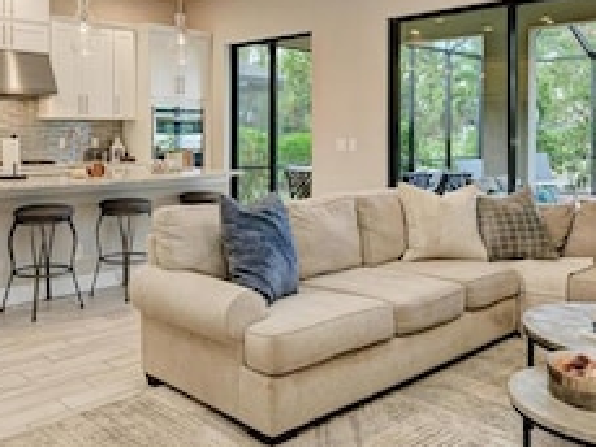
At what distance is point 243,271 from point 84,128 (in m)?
5.03

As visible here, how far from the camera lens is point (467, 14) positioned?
563 cm

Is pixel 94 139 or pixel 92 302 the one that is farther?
pixel 94 139

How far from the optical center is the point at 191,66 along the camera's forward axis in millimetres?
7800

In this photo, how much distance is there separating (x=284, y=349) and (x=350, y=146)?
3967 mm

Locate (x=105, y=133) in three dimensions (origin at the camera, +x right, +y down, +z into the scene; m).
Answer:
(-2.29, -1.11, 7.66)

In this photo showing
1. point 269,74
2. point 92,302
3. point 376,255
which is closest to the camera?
point 376,255

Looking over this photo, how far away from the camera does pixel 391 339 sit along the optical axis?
3.33 meters

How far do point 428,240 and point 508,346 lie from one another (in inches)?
30.4

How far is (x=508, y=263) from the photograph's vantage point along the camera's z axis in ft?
14.1

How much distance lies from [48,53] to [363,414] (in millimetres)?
5286

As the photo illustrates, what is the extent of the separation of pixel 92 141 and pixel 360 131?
3.24 m

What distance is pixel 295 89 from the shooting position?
740cm

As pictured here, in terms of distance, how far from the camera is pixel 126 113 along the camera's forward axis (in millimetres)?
7568

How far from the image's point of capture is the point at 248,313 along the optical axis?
115 inches

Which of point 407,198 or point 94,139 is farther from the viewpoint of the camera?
point 94,139

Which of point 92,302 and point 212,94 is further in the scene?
point 212,94

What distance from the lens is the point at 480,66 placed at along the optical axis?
5.84m

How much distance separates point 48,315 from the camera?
15.4 ft

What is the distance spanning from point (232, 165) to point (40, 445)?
5496 millimetres

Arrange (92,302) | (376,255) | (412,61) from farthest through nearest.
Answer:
1. (412,61)
2. (92,302)
3. (376,255)

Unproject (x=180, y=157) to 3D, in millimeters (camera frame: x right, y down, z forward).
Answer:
(-1082, -645, 5978)

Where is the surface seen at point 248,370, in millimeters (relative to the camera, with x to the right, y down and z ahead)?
(-215, 585, 2884)
